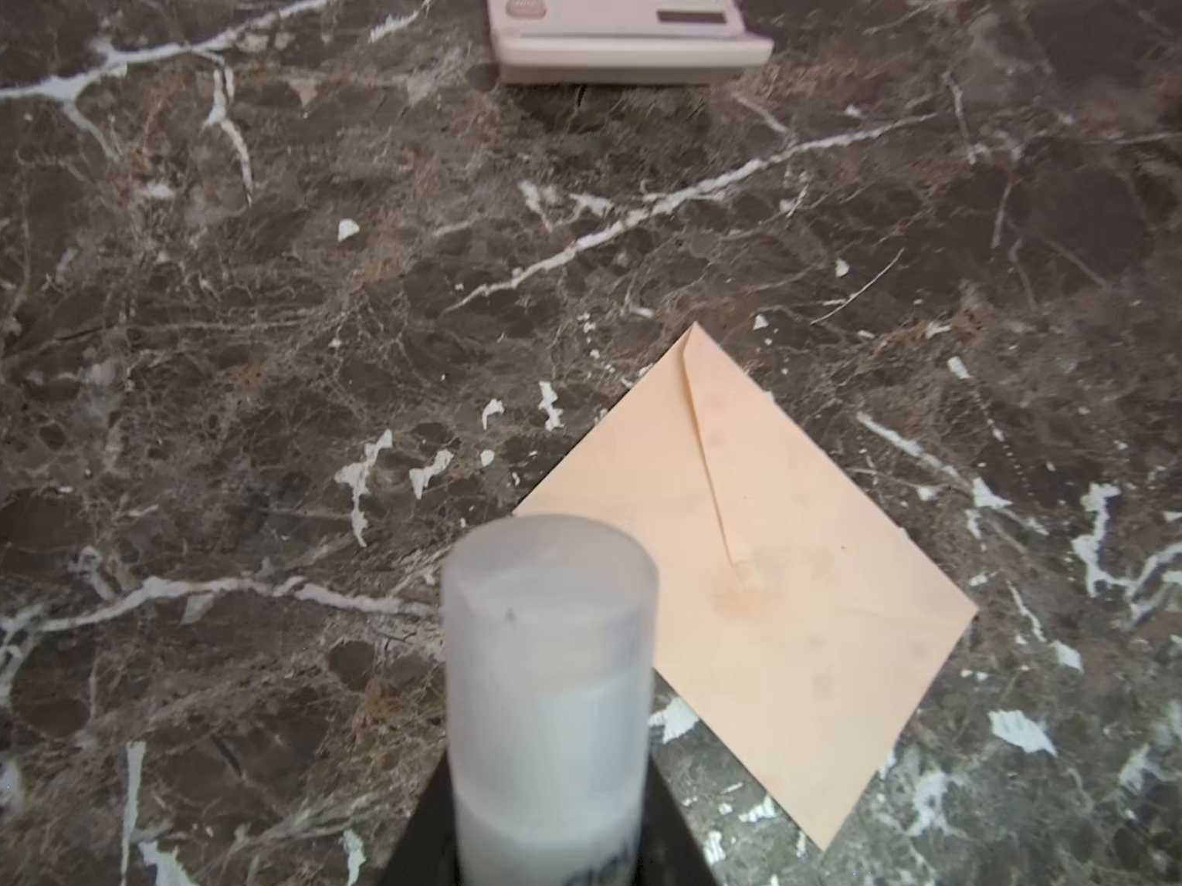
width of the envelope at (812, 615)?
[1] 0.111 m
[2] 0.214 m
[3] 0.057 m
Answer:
1
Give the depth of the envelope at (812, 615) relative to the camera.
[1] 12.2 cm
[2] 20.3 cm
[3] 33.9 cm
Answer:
2
